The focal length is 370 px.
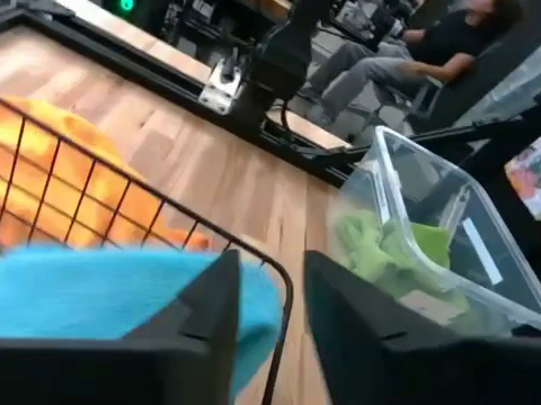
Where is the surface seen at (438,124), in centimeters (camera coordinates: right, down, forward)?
(154.7, -72.3, 349.0)

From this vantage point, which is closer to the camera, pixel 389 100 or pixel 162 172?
pixel 162 172

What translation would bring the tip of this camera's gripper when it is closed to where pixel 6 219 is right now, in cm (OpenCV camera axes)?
(-23.1, -0.5, 18.8)

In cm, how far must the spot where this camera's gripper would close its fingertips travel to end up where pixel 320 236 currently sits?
42.5

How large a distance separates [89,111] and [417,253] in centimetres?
42.2

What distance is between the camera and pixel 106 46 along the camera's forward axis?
570mm

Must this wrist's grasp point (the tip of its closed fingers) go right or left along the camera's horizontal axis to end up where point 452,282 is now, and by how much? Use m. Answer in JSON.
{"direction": "right", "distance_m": 0.159}

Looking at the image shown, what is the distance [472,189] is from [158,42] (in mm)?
595

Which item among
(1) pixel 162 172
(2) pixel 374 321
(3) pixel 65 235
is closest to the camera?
(2) pixel 374 321

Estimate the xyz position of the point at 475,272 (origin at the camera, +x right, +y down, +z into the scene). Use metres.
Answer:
(0.255, 0.088, 0.474)

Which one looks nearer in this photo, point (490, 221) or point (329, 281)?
point (329, 281)

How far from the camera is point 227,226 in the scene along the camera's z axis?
447 millimetres

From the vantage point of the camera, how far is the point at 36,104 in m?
0.375

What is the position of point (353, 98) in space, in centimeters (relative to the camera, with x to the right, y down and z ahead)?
(63.4, -80.6, 288.3)

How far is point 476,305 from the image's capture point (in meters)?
0.357

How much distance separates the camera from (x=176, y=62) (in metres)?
0.659

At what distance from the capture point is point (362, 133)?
3229 millimetres

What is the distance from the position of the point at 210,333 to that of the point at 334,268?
4.2cm

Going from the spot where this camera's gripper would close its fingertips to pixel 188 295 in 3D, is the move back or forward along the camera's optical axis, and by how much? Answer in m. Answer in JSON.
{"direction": "back", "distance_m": 0.037}

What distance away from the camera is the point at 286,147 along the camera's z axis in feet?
2.015

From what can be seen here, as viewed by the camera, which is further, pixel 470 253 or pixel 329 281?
pixel 470 253

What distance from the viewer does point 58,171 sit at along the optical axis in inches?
13.67

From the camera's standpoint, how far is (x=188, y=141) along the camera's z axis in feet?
1.730

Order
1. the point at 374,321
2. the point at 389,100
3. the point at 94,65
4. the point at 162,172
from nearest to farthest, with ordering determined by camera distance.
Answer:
the point at 374,321 < the point at 162,172 < the point at 94,65 < the point at 389,100

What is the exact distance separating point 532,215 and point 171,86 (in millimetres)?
2461

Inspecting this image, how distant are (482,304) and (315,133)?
0.465 metres

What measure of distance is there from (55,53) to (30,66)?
0.192ft
